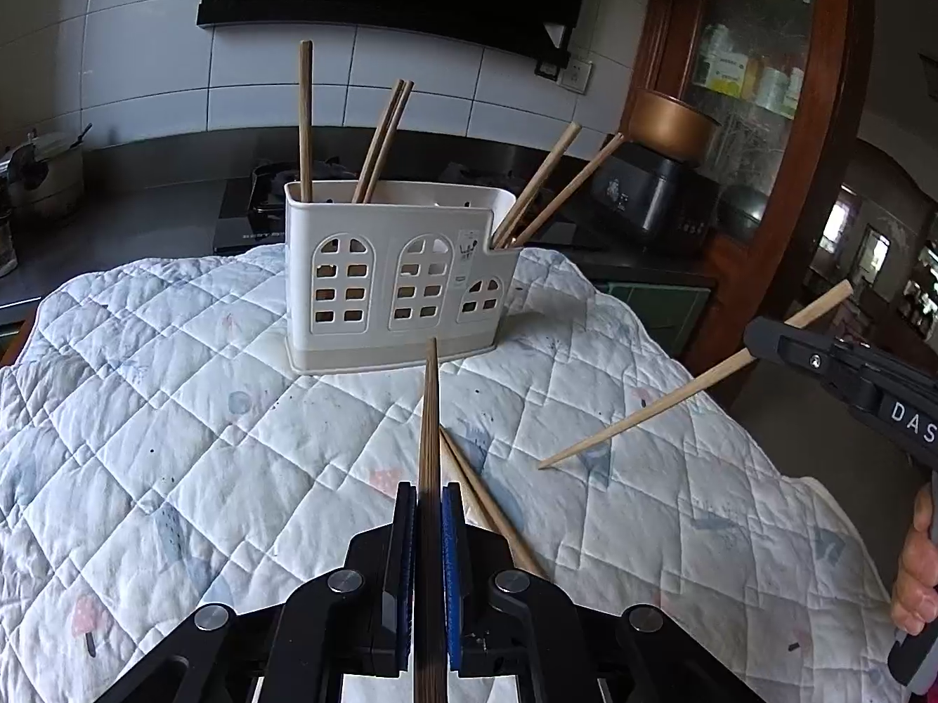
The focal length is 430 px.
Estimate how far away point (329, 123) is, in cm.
89.8
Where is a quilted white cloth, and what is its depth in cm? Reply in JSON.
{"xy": [162, 469], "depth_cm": 25.3}
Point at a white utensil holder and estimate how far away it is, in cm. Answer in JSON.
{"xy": [404, 269], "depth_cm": 31.9}
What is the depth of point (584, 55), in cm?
93.6
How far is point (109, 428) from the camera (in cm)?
26.6
